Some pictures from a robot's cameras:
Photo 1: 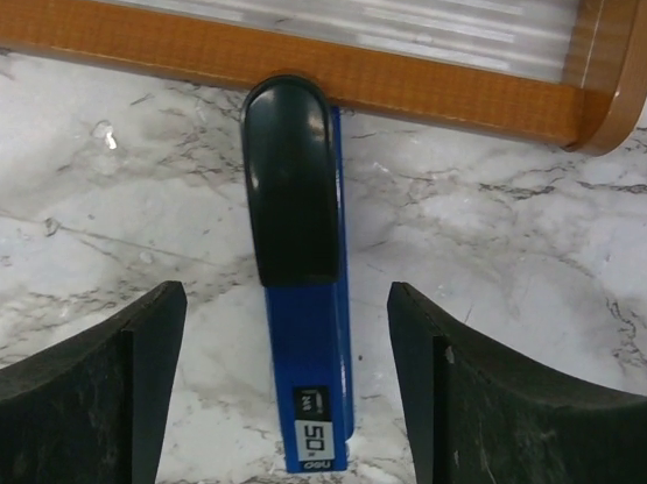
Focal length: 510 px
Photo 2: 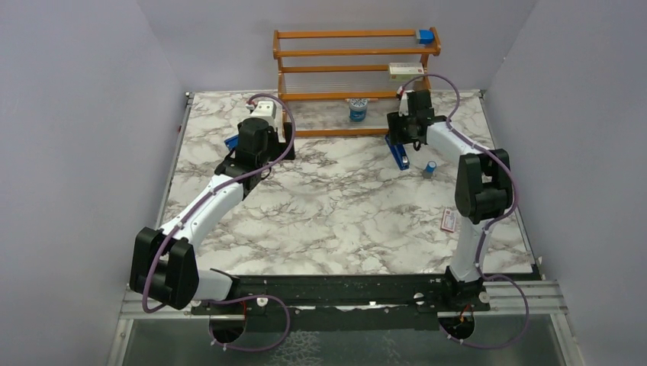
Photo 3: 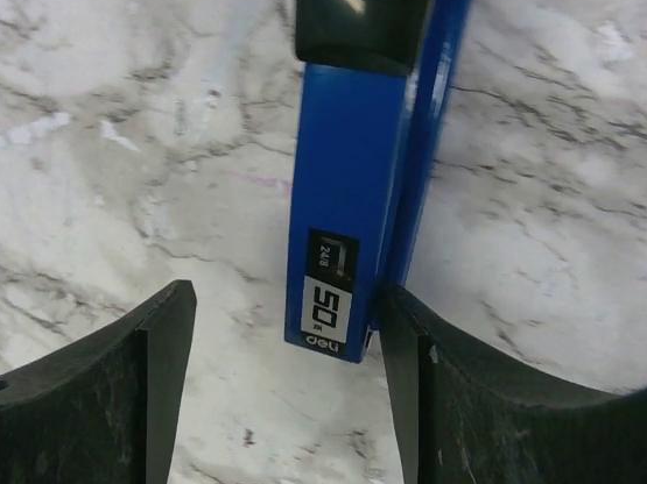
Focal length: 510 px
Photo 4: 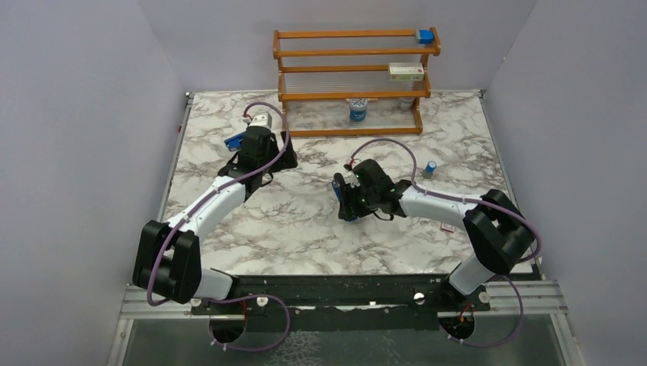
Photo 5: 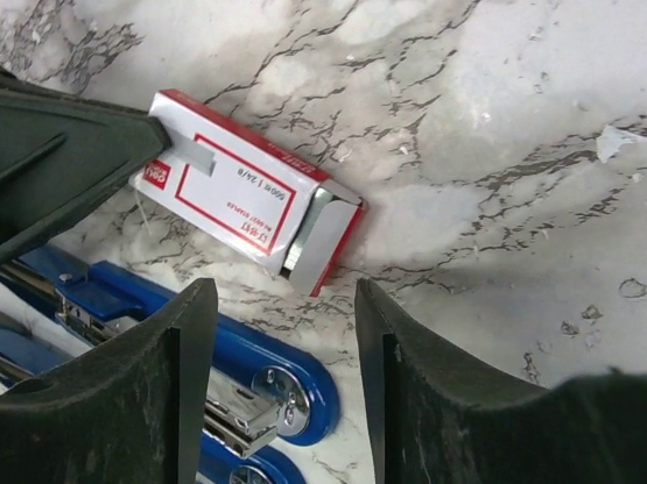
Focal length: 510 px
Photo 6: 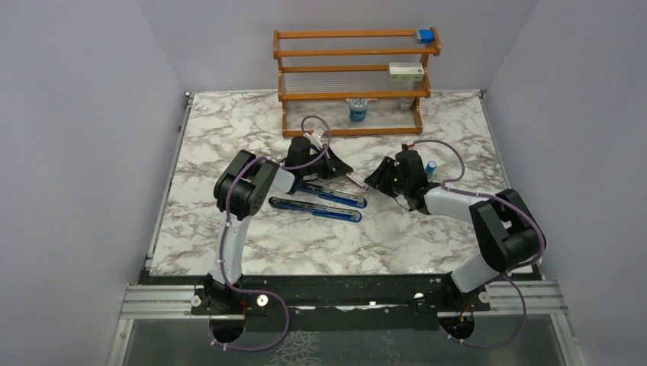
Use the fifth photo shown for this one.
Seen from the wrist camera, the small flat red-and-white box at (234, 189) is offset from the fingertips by 1.9 cm to the left.
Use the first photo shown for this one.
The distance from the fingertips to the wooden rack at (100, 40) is 11.0 cm.
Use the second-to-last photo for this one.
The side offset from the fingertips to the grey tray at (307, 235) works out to 0.6 cm to the right.
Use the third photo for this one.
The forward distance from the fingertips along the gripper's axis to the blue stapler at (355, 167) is 0.5 cm.
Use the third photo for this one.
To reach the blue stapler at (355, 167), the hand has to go right.
